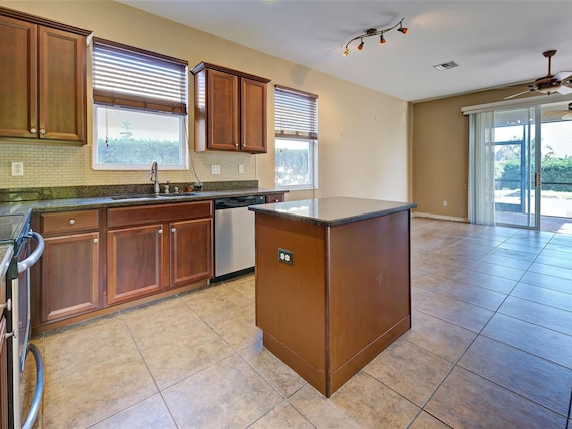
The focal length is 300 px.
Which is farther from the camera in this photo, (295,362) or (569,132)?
(569,132)

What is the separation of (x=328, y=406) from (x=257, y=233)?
1.06 meters

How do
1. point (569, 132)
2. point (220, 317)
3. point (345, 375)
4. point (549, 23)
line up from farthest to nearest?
point (569, 132) → point (549, 23) → point (220, 317) → point (345, 375)

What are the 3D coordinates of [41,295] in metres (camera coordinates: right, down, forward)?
(-1.75, 0.58, 2.12)

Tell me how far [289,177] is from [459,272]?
2613mm

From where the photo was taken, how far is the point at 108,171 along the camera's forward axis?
9.52ft

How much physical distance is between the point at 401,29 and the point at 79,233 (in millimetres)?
3847

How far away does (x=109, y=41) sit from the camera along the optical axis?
9.24 feet

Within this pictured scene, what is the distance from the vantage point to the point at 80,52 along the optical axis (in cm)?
239

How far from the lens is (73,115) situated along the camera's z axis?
2.39 m

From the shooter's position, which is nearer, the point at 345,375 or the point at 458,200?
the point at 345,375

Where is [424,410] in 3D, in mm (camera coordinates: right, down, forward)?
(688, 975, 1505)

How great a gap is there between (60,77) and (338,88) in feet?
13.7

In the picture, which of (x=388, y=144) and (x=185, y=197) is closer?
(x=185, y=197)

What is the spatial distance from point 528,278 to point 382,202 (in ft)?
7.59

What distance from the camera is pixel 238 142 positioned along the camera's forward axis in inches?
137

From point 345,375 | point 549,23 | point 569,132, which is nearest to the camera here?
point 345,375

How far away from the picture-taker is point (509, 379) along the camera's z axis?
67.9 inches

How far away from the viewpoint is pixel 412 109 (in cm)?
737

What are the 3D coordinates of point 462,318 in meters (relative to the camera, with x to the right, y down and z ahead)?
(1.42, 0.84, 2.44)

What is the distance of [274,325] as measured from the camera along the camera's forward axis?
1.95m

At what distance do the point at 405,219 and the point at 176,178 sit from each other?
2433mm

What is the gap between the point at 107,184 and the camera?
2.90 metres
